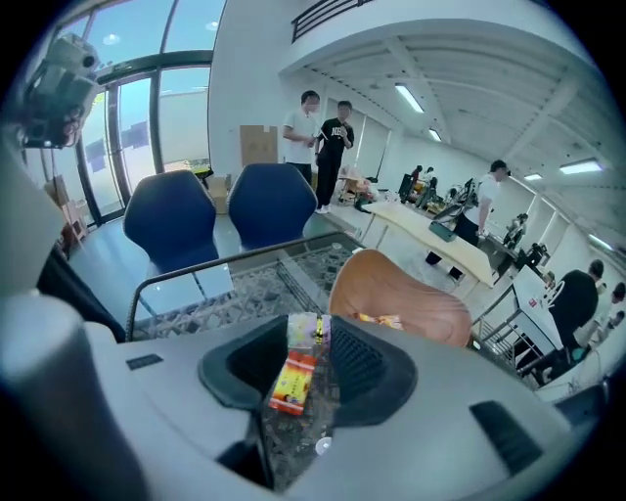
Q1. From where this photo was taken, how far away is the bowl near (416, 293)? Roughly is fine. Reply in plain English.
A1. Somewhere near 25 centimeters.

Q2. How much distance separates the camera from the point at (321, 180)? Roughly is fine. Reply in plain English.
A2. 244 centimeters, roughly.

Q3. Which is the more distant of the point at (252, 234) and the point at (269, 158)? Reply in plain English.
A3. The point at (269, 158) is further away.

